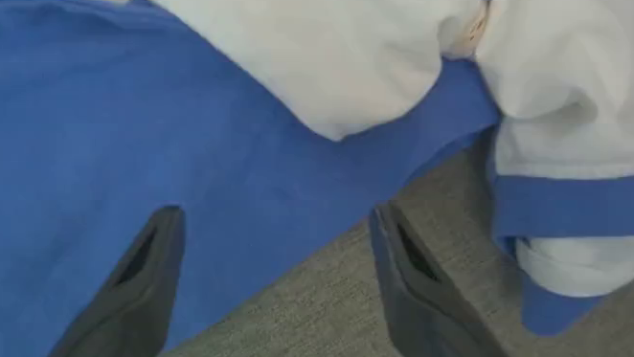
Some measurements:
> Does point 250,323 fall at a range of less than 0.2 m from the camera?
yes
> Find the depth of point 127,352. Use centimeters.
About 7.1 cm.
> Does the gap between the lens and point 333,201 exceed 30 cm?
no
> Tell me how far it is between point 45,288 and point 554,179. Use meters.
That's roughly 0.159 m.
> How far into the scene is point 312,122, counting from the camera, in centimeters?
It's roughly 15.0 cm from the lens.
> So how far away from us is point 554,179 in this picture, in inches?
I'd estimate 5.8 in.
